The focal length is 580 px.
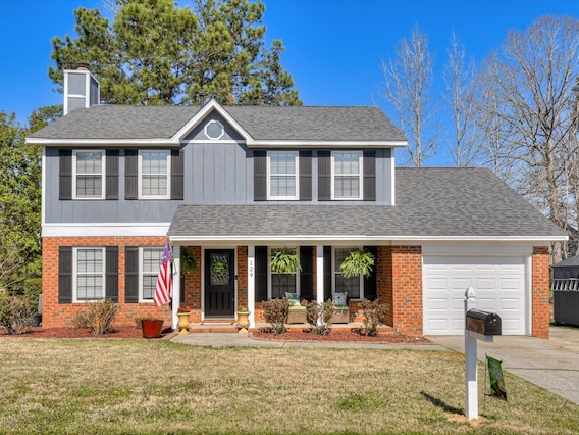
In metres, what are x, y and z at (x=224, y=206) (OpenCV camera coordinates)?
(-1.96, -0.32, 17.54)

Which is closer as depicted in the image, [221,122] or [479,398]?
[479,398]

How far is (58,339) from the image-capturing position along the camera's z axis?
46.9 feet

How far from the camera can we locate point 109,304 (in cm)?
1546

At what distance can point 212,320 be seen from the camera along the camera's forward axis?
17041mm

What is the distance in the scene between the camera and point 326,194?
58.4 feet

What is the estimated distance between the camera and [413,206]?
699 inches

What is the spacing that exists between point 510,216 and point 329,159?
563cm

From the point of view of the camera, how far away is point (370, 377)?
389 inches

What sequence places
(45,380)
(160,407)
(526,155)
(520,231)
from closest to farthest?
(160,407) < (45,380) < (520,231) < (526,155)

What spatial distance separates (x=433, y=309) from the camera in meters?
16.1

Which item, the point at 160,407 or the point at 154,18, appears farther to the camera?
the point at 154,18

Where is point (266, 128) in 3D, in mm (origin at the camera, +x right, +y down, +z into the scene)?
(-736, -2866, 18571)

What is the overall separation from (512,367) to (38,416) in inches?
334

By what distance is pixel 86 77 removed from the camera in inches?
806

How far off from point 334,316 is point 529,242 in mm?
5800

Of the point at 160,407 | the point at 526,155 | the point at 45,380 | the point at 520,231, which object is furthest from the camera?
the point at 526,155

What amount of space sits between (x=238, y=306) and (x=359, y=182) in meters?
5.32

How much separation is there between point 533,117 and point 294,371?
2431 cm

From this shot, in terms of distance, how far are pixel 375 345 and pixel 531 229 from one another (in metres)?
6.00

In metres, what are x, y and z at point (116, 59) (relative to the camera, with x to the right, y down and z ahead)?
(-9.24, -8.42, 30.99)

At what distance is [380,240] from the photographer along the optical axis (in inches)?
626

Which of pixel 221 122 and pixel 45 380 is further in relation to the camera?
pixel 221 122
